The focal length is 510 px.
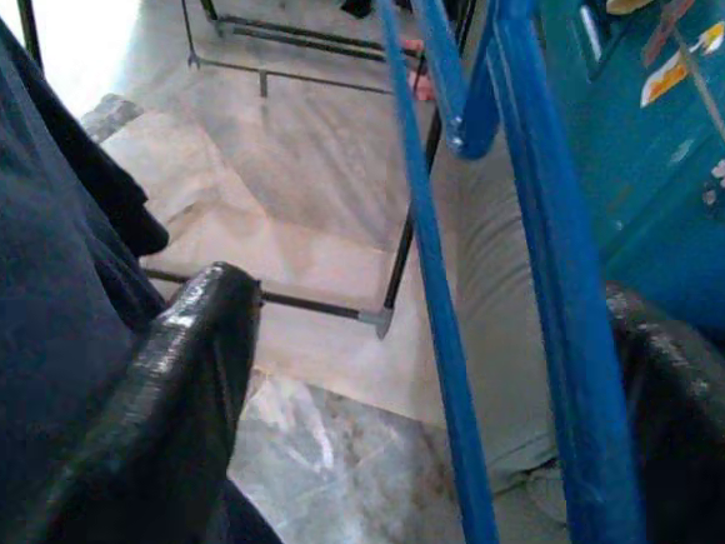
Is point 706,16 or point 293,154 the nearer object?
point 706,16

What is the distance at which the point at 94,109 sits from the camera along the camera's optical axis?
3.544 ft

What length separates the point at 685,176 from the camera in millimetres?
312

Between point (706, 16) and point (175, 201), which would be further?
point (175, 201)

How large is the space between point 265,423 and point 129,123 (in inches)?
28.41

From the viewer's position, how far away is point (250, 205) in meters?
0.979

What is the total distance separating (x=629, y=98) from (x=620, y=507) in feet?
1.312

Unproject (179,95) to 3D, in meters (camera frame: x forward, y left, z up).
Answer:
(1.134, 0.411, 0.396)

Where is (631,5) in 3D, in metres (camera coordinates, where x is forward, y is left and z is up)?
(0.382, -0.206, 0.203)

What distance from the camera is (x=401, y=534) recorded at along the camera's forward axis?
684 mm

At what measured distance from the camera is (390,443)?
0.748 m

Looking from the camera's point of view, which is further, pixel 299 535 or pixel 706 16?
pixel 299 535

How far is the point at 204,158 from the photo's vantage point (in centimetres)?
104.0

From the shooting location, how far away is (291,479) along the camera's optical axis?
703mm

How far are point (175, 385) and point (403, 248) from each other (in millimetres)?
783

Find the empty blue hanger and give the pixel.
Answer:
(560,234)

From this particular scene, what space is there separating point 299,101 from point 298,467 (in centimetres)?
79.2

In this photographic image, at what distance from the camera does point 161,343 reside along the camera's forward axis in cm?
6.7
